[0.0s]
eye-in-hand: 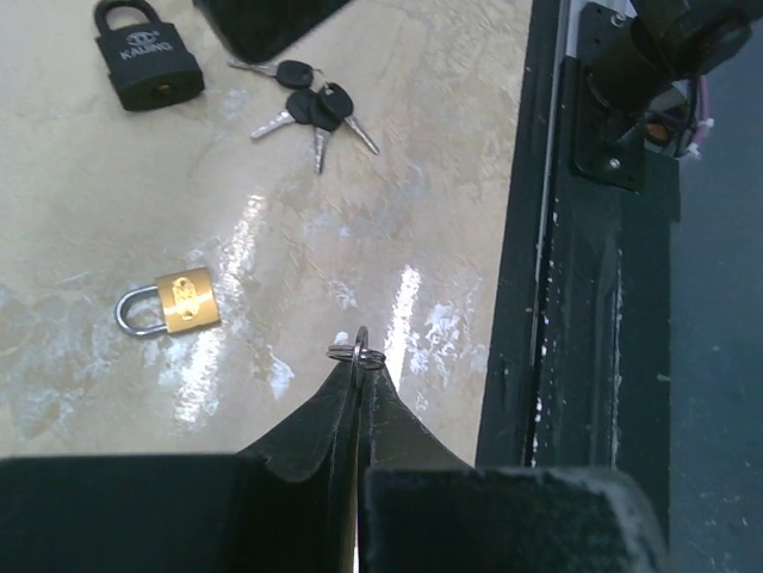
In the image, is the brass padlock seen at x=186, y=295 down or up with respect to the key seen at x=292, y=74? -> down
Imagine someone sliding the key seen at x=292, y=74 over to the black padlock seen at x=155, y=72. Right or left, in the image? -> left
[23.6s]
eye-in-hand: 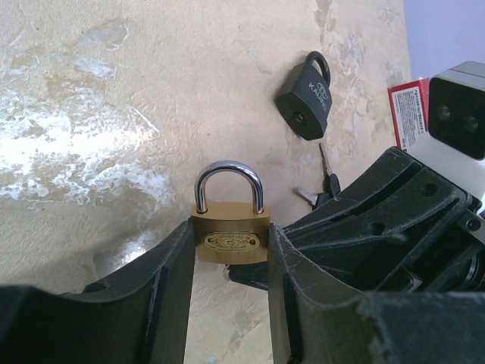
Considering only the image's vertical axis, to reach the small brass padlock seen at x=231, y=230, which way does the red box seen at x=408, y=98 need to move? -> down
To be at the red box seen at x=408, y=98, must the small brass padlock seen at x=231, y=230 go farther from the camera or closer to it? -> farther
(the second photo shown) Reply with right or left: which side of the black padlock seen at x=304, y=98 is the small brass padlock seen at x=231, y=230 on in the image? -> left
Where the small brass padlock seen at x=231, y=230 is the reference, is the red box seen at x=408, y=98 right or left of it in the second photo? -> right
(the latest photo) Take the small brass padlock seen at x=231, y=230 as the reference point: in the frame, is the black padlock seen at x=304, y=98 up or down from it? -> up
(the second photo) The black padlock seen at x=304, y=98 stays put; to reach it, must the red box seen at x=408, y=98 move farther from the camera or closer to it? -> closer
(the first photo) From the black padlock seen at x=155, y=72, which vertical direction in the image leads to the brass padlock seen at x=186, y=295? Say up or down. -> down
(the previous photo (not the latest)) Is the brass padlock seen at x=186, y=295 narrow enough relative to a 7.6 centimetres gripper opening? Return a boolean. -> true
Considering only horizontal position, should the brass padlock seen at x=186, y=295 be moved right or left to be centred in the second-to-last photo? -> right
